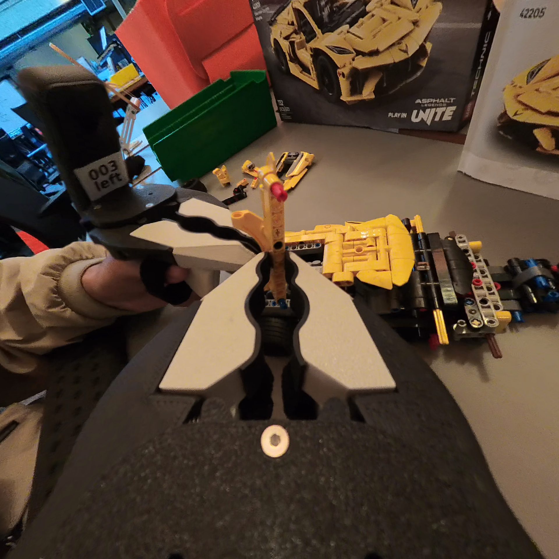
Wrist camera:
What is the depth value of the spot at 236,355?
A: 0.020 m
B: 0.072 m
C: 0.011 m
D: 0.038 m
B
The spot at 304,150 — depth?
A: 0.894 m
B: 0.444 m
B
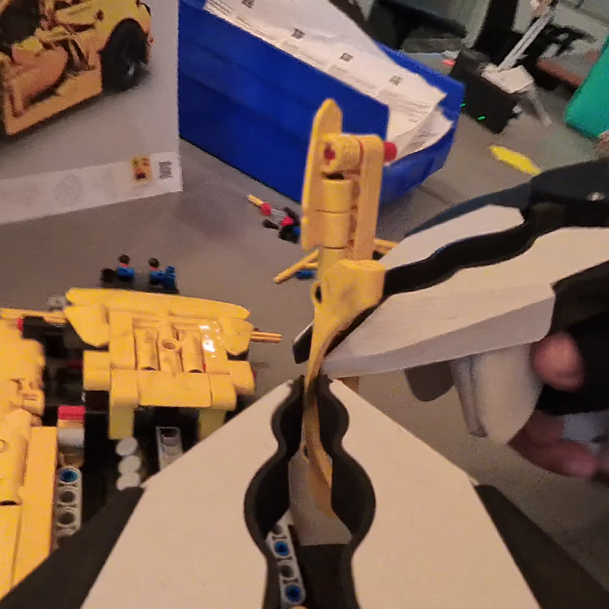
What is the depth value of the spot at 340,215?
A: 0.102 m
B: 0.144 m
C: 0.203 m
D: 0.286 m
B
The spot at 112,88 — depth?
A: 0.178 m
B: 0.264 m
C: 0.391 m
C
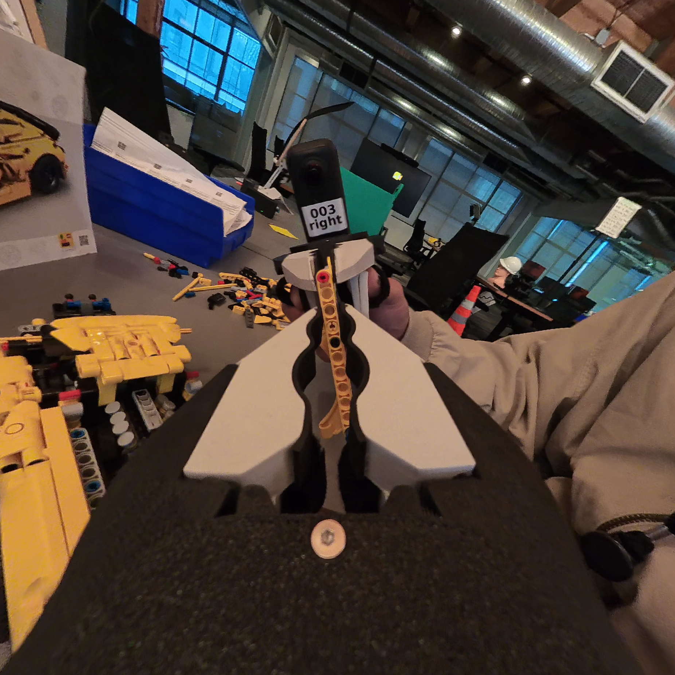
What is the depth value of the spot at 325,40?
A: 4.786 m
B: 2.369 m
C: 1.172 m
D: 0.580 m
A
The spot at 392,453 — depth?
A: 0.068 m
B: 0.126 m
A
